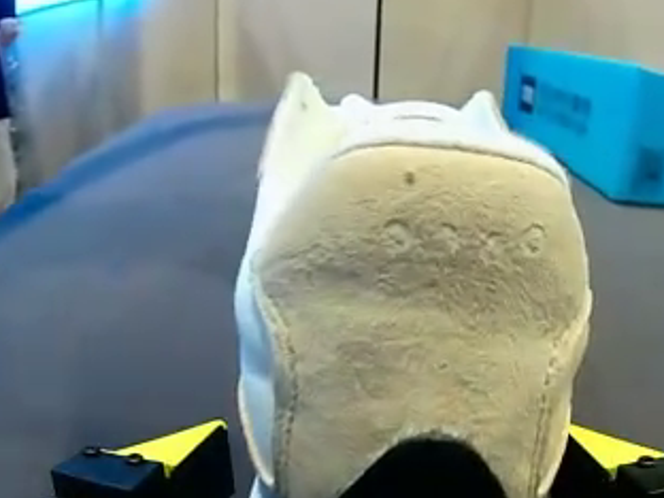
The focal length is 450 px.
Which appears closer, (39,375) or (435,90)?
(39,375)

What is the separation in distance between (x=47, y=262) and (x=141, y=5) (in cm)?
198.3

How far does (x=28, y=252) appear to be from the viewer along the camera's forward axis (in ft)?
0.992

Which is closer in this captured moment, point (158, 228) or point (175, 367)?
point (175, 367)

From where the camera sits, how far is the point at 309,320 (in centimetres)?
6.4

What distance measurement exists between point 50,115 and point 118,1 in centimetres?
71.0

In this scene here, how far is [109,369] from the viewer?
7.49 inches

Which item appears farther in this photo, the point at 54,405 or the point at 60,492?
the point at 54,405

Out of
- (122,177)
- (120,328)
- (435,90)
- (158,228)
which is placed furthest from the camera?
(435,90)

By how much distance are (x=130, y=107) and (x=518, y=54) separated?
1.916 meters

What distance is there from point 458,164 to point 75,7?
2.359m

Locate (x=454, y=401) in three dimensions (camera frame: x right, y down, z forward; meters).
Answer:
(0.017, 0.022, 0.060)

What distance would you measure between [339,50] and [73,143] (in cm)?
147.7

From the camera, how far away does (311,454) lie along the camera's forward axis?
65 mm

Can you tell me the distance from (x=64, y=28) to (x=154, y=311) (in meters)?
2.239

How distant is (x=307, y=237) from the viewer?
0.063 m

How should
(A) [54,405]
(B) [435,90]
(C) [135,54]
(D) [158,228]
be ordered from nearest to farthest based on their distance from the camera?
(A) [54,405] → (D) [158,228] → (B) [435,90] → (C) [135,54]

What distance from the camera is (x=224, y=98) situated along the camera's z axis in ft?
6.402

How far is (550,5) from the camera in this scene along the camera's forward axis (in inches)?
60.32

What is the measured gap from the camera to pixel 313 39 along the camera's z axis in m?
1.679

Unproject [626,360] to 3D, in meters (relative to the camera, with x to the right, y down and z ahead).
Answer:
(0.145, 0.055, 0.182)

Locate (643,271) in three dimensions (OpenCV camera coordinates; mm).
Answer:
(219, 14, 261)

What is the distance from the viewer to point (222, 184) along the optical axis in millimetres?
419
